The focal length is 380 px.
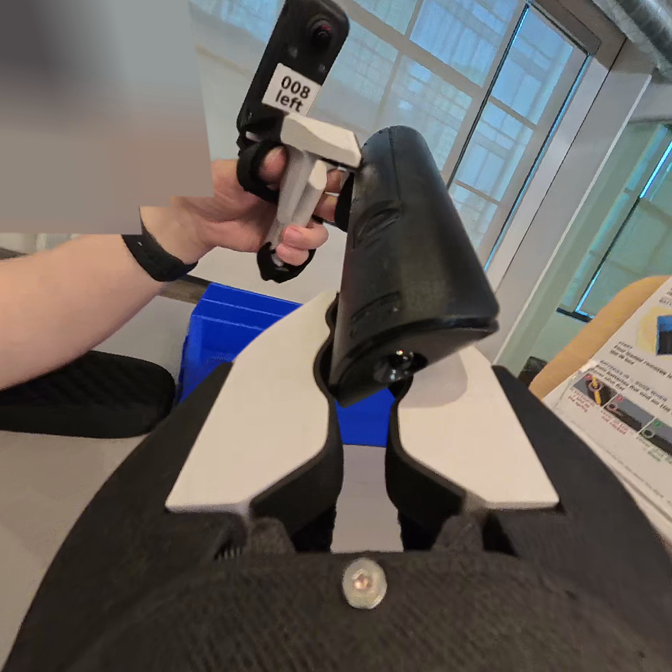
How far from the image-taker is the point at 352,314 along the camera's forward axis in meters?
0.09

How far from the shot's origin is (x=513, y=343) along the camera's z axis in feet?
11.85

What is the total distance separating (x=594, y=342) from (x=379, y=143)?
41.7 centimetres

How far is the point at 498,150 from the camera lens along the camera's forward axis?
10.001 ft

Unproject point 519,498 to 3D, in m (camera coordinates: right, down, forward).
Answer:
(0.032, 0.027, 0.063)

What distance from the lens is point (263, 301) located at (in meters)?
0.59

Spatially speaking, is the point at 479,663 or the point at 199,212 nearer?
the point at 479,663

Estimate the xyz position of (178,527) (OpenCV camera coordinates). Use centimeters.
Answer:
(-2.4, 3.0, 6.5)

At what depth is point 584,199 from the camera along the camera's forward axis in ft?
9.49

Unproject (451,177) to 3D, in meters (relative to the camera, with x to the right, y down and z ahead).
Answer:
(0.987, -1.347, 3.052)

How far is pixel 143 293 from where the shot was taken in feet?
1.11

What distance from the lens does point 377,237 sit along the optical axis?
0.10m

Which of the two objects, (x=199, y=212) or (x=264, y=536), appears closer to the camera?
(x=264, y=536)

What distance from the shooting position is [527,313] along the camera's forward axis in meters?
3.48

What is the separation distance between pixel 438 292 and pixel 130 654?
2.79 inches

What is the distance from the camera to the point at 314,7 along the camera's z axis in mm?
242

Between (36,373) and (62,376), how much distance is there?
0.186ft

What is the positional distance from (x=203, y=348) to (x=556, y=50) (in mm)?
3753

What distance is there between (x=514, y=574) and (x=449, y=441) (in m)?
0.03
